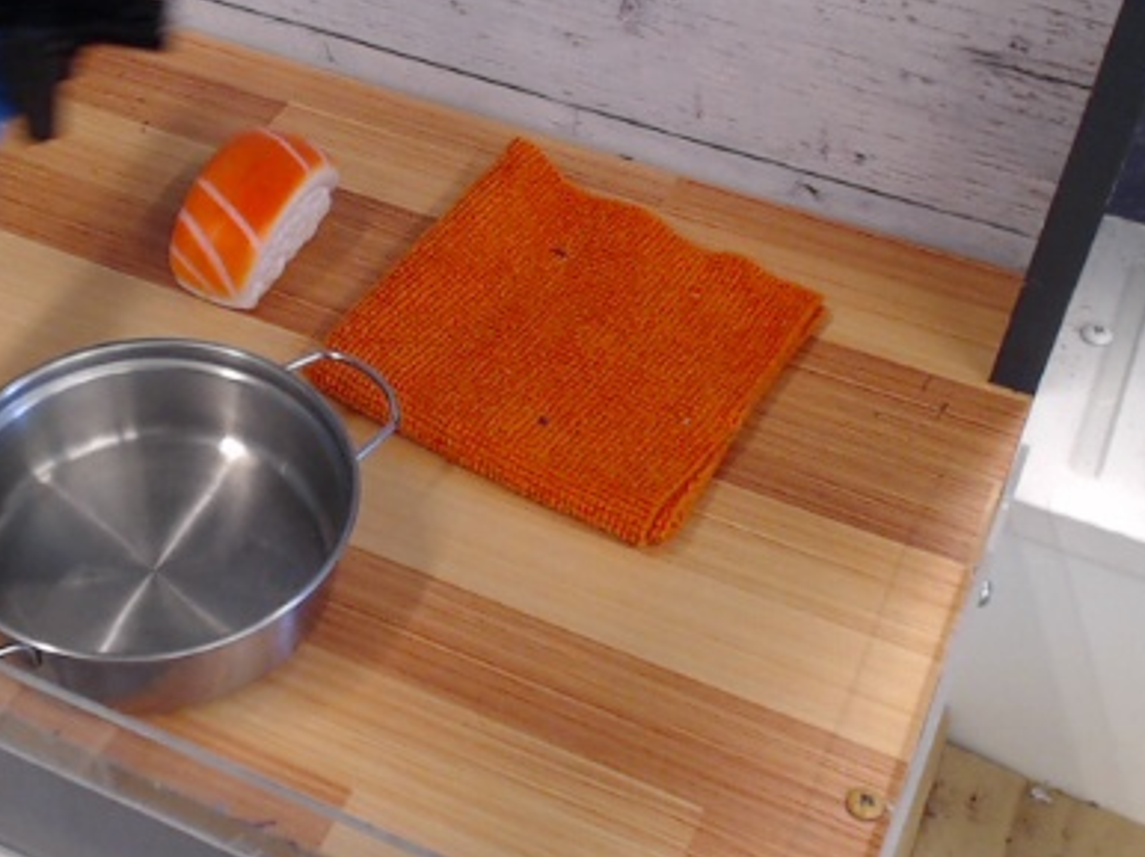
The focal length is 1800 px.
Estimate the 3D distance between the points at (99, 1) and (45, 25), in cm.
1.6
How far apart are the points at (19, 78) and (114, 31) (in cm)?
2.8
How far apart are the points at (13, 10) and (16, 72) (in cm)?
1.7
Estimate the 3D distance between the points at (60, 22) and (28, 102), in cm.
3.0
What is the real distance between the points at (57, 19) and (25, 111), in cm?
3.8
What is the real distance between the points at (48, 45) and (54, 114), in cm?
3.3
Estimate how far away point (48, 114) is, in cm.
47.1
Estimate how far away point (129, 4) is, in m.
0.444
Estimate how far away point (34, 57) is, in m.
0.448
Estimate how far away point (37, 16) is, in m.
0.440
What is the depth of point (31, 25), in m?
0.439
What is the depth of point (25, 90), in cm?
46.2
